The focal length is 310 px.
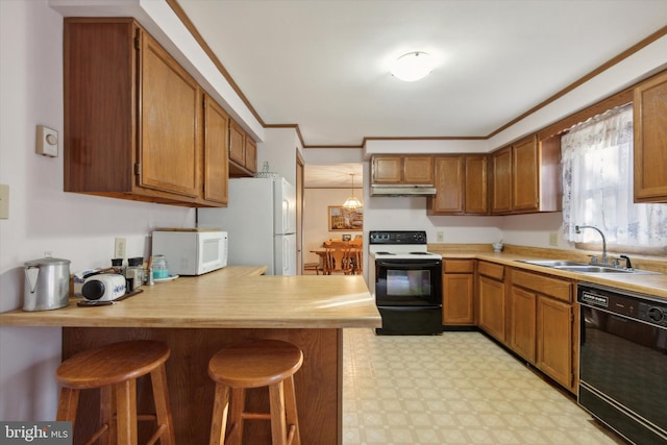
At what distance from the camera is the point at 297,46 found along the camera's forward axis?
1864 mm

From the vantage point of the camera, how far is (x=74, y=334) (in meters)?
1.33

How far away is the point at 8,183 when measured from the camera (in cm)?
113

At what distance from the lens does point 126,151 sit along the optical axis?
1.33m

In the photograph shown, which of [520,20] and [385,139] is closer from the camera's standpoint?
[520,20]

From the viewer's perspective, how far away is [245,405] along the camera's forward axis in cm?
143

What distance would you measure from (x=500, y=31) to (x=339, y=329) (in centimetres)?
183

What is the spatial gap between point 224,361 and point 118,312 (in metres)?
0.43

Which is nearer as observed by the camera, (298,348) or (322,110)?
(298,348)

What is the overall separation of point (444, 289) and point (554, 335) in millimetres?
1297

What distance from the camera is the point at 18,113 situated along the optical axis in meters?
1.16

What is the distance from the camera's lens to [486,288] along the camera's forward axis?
324 cm

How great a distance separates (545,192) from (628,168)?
0.68 m

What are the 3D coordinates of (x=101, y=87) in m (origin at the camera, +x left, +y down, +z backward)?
(1.01, -0.59, -1.34)

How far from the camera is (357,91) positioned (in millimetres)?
2471

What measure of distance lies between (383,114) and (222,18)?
172cm

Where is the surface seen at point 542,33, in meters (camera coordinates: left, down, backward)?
(-1.18, -1.06, -1.73)

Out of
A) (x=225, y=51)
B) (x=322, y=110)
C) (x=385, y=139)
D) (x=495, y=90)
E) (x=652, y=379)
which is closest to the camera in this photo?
(x=652, y=379)

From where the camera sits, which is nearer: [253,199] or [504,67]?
[504,67]

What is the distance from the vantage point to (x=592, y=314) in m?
1.84

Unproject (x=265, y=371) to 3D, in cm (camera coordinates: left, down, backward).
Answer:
(24, 52, -107)

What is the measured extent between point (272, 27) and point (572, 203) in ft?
9.28

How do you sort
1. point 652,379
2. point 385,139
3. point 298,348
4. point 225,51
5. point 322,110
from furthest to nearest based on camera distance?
point 385,139 > point 322,110 > point 225,51 > point 652,379 > point 298,348
